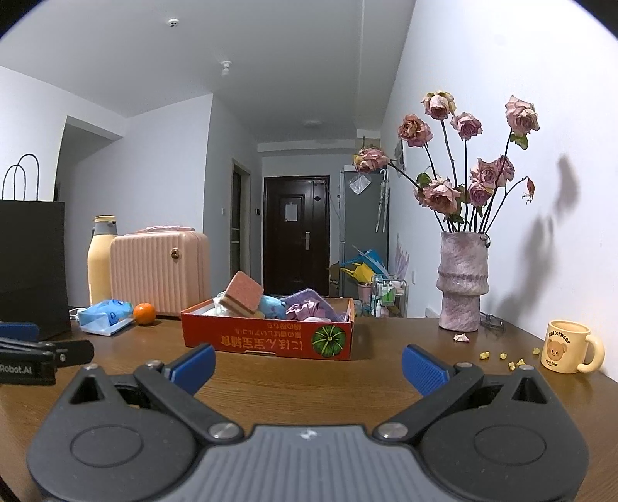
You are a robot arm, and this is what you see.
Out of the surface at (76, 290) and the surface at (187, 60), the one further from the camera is the surface at (76, 290).
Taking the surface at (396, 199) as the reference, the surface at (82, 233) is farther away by 1.3 feet.
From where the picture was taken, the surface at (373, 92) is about 8.4 feet away.
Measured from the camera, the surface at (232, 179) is 12.1 feet away.
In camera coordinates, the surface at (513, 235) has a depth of 2.2 feet.
